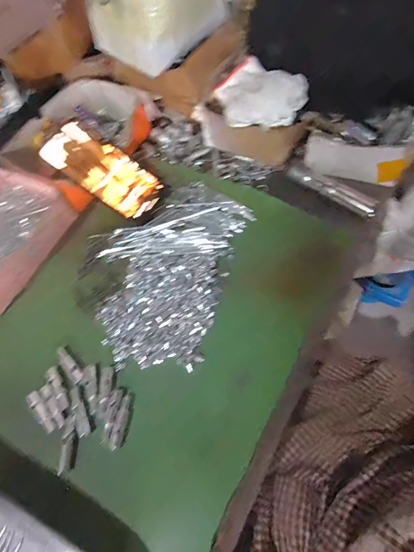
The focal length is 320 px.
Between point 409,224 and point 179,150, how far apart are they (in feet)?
1.33

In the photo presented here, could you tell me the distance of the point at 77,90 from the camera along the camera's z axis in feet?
1.64

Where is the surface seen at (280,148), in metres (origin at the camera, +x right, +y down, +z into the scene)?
(0.103, -0.179, 0.444)

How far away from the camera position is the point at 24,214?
17.72 inches

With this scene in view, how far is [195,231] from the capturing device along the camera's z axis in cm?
42.3

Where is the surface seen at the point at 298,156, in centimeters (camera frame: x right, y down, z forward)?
(12.8, -16.8, 44.5)

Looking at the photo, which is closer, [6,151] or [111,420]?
[111,420]

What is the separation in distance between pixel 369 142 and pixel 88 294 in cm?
39.7

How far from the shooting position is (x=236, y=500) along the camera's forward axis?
1.009 ft

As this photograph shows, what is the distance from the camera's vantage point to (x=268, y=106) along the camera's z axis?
39.1 centimetres

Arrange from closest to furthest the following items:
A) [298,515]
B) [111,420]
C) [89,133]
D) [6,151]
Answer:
[111,420] → [298,515] → [89,133] → [6,151]

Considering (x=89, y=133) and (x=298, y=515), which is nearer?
(x=298, y=515)

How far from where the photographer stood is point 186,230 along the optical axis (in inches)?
16.78

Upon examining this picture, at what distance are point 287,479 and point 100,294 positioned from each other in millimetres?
333

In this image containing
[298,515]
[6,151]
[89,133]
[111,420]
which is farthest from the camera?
[6,151]

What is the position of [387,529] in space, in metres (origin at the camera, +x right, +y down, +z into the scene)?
(0.151, 0.211, 0.265)

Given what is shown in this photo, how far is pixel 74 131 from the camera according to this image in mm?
426

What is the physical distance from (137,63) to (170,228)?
222mm

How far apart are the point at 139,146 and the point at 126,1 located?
17.0 centimetres

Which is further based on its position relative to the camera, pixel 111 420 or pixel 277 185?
pixel 277 185

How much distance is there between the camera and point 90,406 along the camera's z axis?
0.34 metres

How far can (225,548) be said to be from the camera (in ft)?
0.96

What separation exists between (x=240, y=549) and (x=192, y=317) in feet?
0.91
